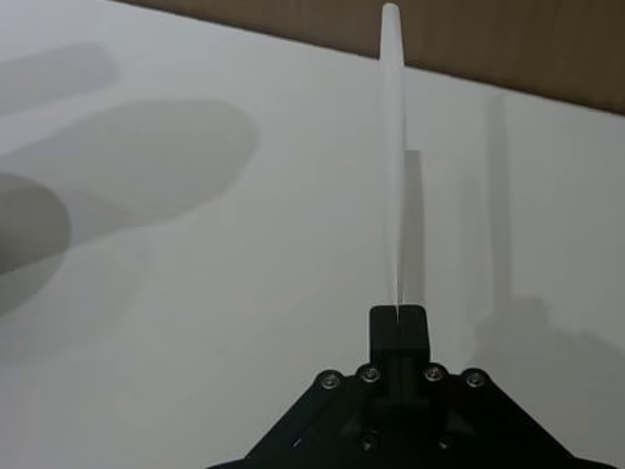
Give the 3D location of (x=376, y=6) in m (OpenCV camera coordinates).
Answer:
(0.044, -0.158, 0.377)

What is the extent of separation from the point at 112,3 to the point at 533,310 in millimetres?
325

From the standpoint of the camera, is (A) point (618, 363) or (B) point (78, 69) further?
(B) point (78, 69)

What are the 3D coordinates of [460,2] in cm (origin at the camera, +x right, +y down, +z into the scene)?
(9.9, -15.6, 36.1)

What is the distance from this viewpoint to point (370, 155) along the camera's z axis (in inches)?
11.50

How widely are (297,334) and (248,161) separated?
10.1 centimetres

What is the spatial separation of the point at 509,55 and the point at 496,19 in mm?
29

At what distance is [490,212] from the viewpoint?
0.271 m

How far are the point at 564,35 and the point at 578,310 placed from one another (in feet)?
0.718

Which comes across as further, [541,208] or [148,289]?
[541,208]

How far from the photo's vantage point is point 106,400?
0.205 metres

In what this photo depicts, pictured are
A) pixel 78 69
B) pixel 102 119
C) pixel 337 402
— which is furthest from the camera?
pixel 78 69

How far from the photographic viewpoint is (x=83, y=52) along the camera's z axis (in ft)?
1.110

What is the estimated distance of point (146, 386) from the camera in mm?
208

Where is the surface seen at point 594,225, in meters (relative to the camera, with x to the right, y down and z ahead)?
(0.140, -0.004, 0.268)

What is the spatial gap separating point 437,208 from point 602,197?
0.092 m

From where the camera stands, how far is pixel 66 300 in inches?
9.05

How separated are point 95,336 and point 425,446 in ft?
0.481

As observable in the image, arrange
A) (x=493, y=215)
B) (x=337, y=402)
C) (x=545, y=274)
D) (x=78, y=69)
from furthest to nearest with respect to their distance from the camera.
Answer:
(x=78, y=69)
(x=493, y=215)
(x=545, y=274)
(x=337, y=402)

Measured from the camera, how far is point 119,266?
9.51 inches

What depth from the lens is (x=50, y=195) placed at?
26.5 cm

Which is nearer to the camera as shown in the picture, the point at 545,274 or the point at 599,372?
the point at 599,372

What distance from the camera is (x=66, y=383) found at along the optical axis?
20.8 centimetres
